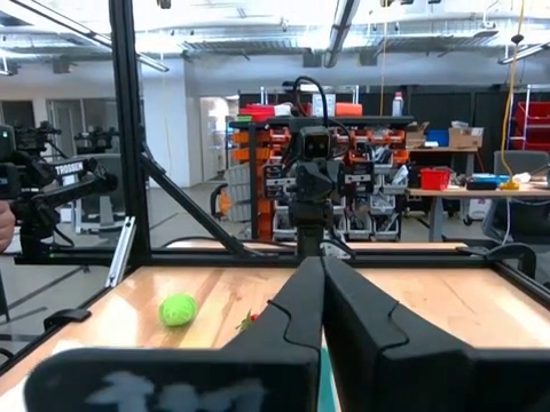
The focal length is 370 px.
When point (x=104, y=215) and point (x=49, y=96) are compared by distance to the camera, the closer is point (x=104, y=215).
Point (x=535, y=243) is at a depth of 9 feet.
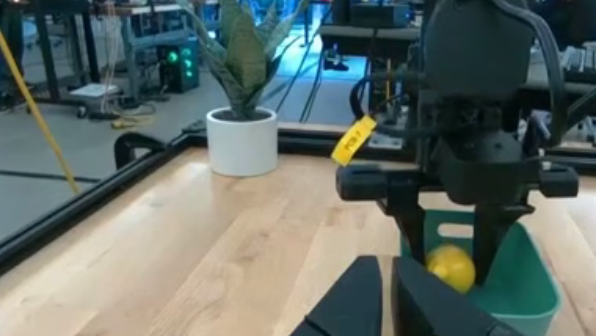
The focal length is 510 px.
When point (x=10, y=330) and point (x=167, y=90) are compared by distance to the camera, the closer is point (x=10, y=330).
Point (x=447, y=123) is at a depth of 1 foot.
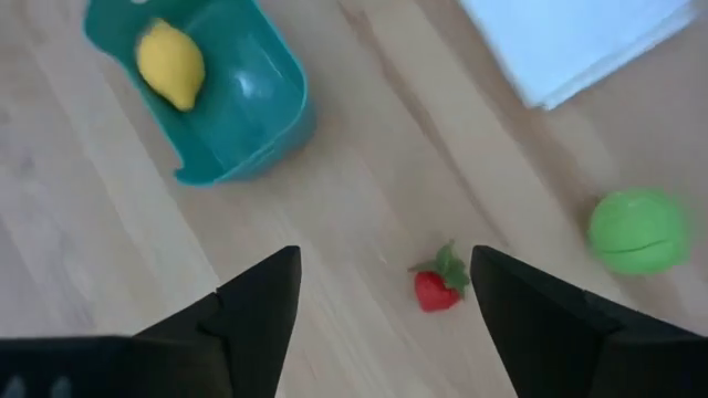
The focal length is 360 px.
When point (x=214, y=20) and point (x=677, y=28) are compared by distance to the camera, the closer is point (x=677, y=28).
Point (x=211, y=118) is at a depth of 1 foot.
